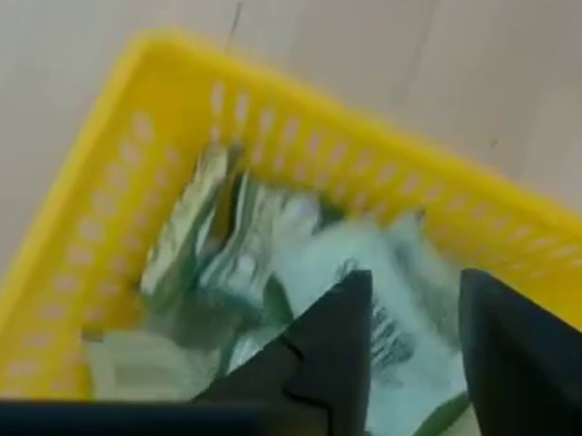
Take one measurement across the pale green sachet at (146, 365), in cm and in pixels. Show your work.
True span: about 3.6 cm
Endpoints: (88, 365), (218, 365)
Span in the image = 218 - 88 = 130 px
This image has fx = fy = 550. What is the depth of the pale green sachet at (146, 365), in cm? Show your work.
Distance from the camera = focal length * true span / span in the image = 550 * 3.6 / 130 = 15.2 cm
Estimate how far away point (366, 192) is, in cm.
15.9
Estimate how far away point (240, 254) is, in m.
0.15
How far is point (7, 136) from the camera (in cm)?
16.5
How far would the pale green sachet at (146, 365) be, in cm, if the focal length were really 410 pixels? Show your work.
Distance from the camera = focal length * true span / span in the image = 410 * 3.6 / 130 = 11.4 cm
